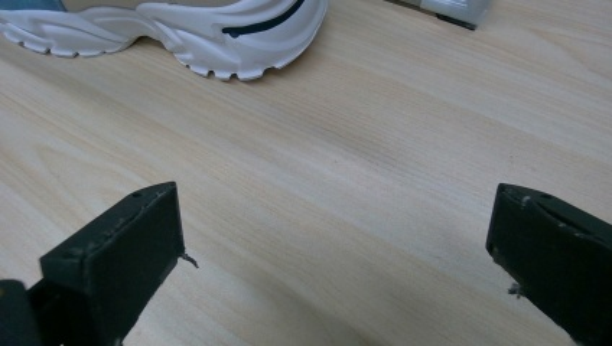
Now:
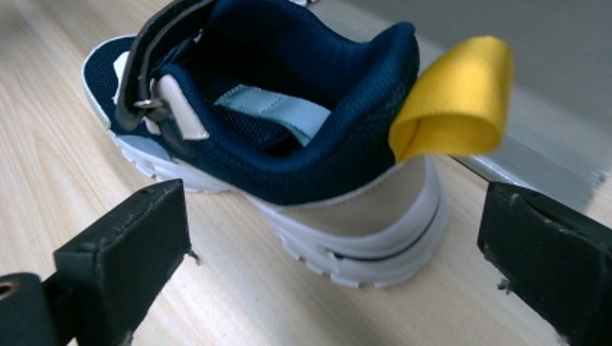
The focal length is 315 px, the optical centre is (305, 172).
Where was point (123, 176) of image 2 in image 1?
[12, 60]
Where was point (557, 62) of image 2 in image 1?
out of view
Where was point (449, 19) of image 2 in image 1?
out of view
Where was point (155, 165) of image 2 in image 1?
[42, 23]
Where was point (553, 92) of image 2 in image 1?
out of view
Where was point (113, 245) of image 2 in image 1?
on the gripper
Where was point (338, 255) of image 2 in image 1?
[233, 33]
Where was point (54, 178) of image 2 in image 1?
out of view
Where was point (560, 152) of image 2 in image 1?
out of view
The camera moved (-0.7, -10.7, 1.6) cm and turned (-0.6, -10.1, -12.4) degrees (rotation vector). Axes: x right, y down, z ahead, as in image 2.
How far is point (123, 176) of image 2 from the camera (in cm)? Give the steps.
In image 1: (12, 60)
Lens distortion: small
With the camera's turn undone = (12, 60) rotated by (0.6, 10.1, 12.4) degrees = (126, 23)
Disparity in y = 23 - 176 = -153 px
Pixels from centre = 23 - 172 = -149 px
Depth = (focal length * move down - pixels from centre * move ahead) / disparity = (315 * (-10.7) - (-149) * 1.6) / (-153) = (-3370.5 - (-238.4)) / (-153) = -3132.1 / (-153) = 20.5 cm
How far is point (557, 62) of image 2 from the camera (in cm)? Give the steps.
In image 1: out of view, so can't triangulate
Estimated depth: about 19.4 cm
